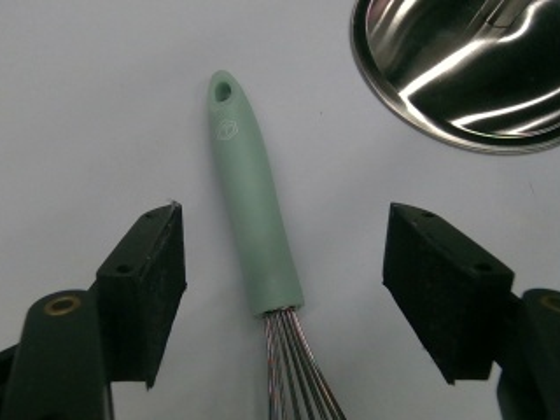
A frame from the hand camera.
**Question:** What is the true 3D distance from the green handle at (252, 196) to the point at (496, 133)?
1) 19 cm 2) 9 cm 3) 14 cm
**Answer:** 3

**Question:** The green handle at (252, 196) is how far from the camera?
1) 16 cm 2) 10 cm
**Answer:** 1

**Question:** the point at (293, 147) further than 10 cm from cam
1) No 2) Yes
**Answer:** 2

**Question:** Work out which of the point at (307, 37) and the point at (459, 326) is closer to the camera.
1) the point at (307, 37) 2) the point at (459, 326)
**Answer:** 2

**Question:** Please report the distance between the lens and the point at (112, 121).
1) 19 cm 2) 42 cm 3) 9 cm 4) 4 cm
**Answer:** 1

**Question:** whats closer to the camera the point at (504, 338) or the point at (496, 133)
1) the point at (496, 133) 2) the point at (504, 338)
**Answer:** 2

**Question:** How far off is the point at (307, 37) from the point at (179, 58)?
1) 15 cm 2) 2 cm 3) 7 cm 4) 4 cm
**Answer:** 3

